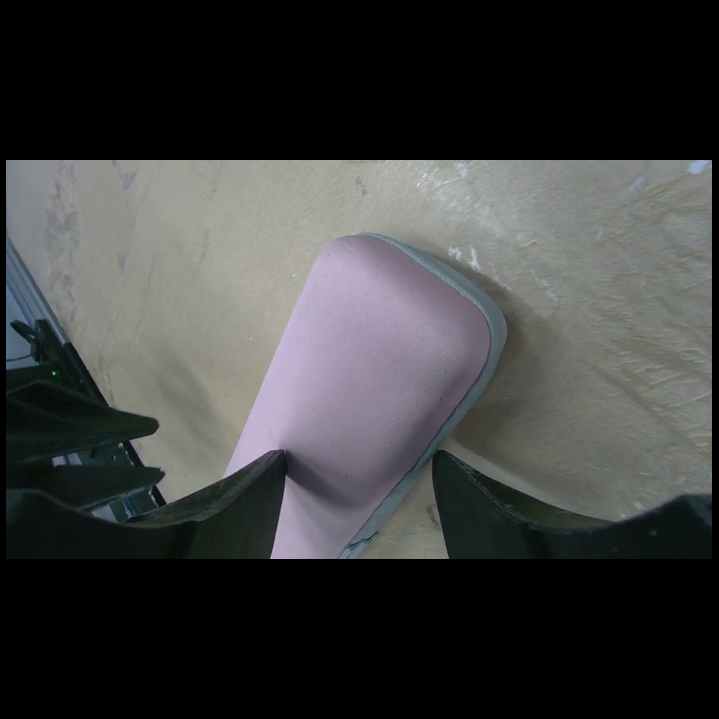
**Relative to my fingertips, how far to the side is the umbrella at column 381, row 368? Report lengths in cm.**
right: 0.8 centimeters

